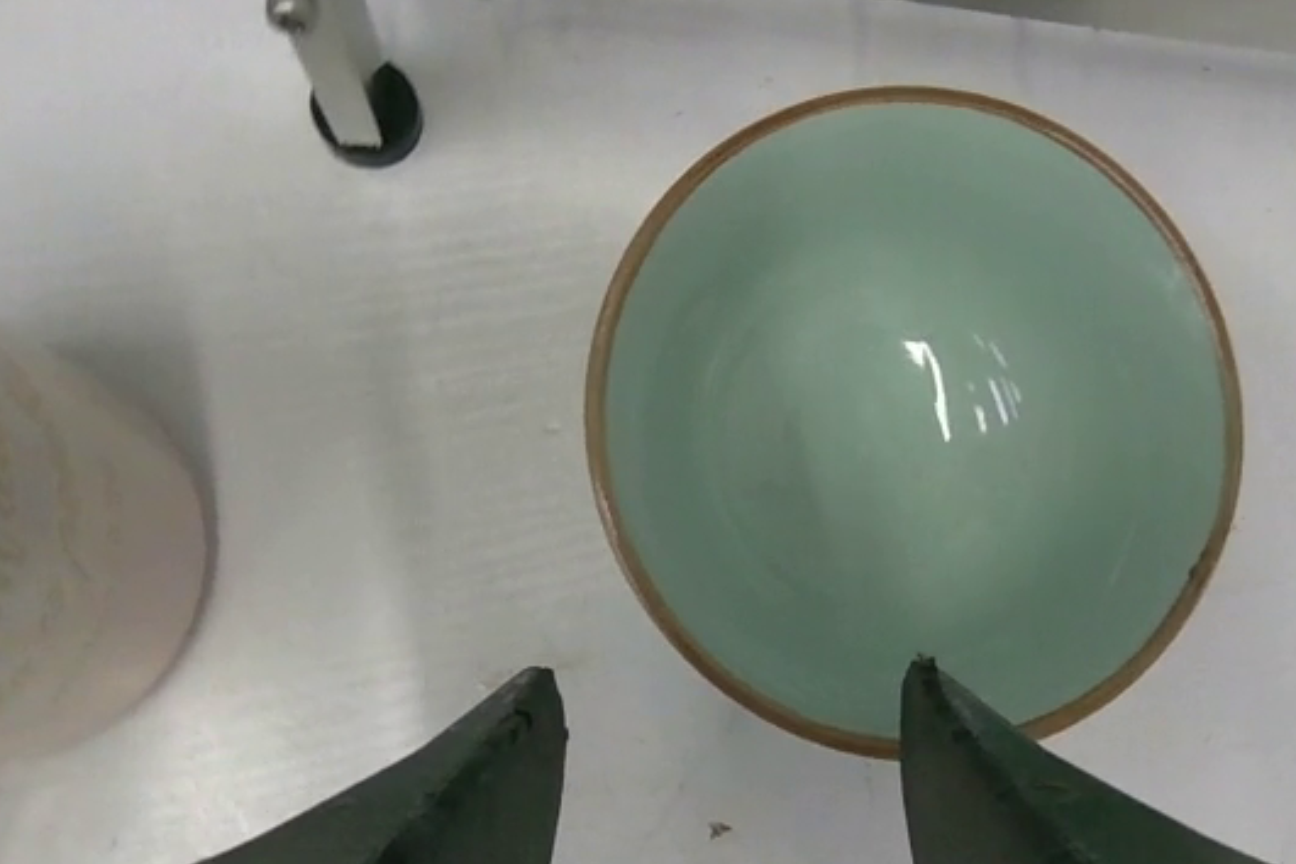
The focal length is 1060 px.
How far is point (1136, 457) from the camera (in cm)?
20.3
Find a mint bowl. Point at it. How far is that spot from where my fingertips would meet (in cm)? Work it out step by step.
Where the fingertips would meet: at (729, 694), depth: about 14.9 cm
Mint bowl: at (916, 399), depth: about 22.4 cm
Forward = object depth - fingertip depth = 22.4 - 14.9 = 7.5 cm
Right of the fingertips: about 3.9 cm
Down from the fingertips: about -5.4 cm
Distance = sqrt(forward^2 + right^2 + down^2) = sqrt(7.5^2 + 3.9^2 + (-5.4)^2) = 10.0 cm
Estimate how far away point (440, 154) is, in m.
0.240
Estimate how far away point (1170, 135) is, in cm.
26.3
